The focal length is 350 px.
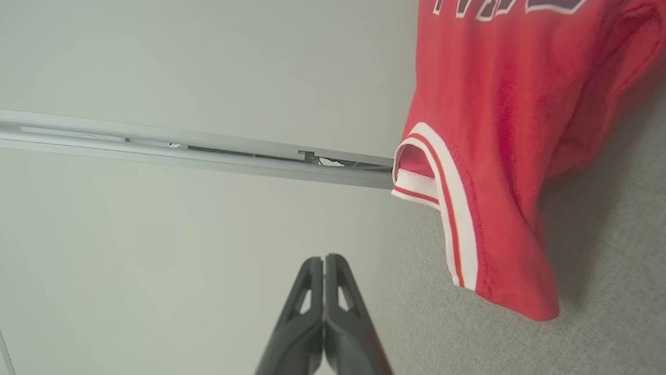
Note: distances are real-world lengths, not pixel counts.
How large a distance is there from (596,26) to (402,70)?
611 millimetres

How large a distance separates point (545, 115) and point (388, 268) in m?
0.303

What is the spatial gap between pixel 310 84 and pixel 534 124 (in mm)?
623

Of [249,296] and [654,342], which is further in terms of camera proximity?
[249,296]

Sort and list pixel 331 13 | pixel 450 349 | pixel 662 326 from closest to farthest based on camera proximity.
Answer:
pixel 662 326 → pixel 450 349 → pixel 331 13

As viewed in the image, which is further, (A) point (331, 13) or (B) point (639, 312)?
(A) point (331, 13)

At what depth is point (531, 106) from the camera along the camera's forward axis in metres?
0.175

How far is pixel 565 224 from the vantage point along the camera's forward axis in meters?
0.201

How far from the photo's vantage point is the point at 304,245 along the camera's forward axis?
2.775ft

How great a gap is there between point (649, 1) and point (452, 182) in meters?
0.115

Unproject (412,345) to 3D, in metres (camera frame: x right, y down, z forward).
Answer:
(0.079, 0.156, 0.337)

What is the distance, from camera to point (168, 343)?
880mm

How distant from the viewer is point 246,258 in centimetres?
84.3

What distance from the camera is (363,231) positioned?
2.767 feet

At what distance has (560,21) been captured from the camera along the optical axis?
17.6 centimetres

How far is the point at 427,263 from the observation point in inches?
13.34

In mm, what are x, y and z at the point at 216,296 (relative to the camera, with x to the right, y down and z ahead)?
(-297, 276, 860)

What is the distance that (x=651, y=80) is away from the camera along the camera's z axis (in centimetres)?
16.9

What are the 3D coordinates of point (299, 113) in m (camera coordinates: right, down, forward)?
(-0.073, -0.154, 0.767)

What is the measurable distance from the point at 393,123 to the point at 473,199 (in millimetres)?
593

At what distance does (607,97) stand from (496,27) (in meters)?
0.068

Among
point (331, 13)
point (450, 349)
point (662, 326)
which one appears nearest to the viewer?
point (662, 326)

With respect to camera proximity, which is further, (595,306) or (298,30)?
(298,30)
